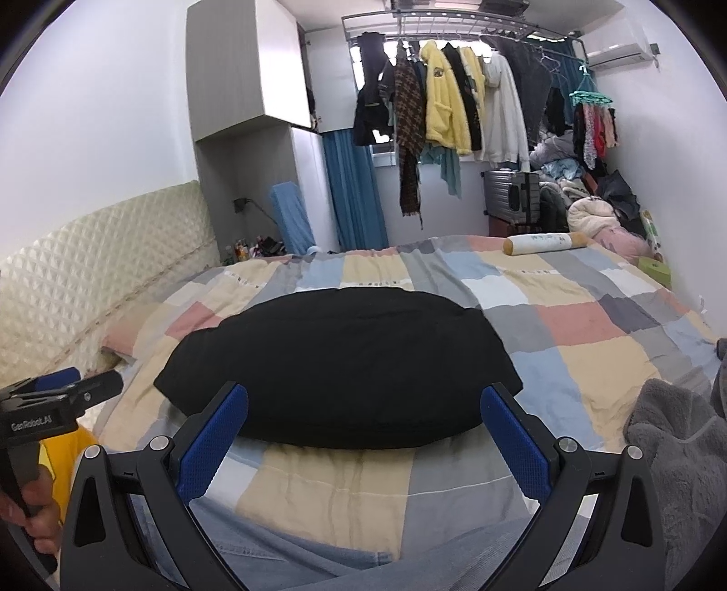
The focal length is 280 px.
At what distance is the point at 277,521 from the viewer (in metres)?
0.27

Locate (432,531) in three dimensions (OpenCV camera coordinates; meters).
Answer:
(0.084, 0.263, 0.234)

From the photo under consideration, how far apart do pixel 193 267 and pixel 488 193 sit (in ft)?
7.38

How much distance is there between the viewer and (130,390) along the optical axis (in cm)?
49.7

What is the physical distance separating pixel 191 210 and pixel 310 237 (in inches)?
28.09

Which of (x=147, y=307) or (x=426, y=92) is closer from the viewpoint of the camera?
(x=147, y=307)

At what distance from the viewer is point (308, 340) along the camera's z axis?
0.39 meters

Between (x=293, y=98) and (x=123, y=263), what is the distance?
1.35 metres

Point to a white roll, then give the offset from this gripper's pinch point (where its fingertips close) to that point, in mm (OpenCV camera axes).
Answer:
[543,243], offset (693, -260, 745)

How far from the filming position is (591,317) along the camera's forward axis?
0.51 meters

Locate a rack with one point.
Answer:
(468,15)

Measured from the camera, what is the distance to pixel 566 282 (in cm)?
66.9

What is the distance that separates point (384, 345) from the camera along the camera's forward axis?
36.6cm

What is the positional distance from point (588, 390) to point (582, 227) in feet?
5.37

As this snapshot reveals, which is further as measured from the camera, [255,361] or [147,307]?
[147,307]

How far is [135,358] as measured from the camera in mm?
612

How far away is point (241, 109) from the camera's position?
1049 mm

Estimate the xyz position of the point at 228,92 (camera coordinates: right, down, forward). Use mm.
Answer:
(-663, -1067, 997)

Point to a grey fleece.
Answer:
[673,455]

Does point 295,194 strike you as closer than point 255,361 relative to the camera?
No
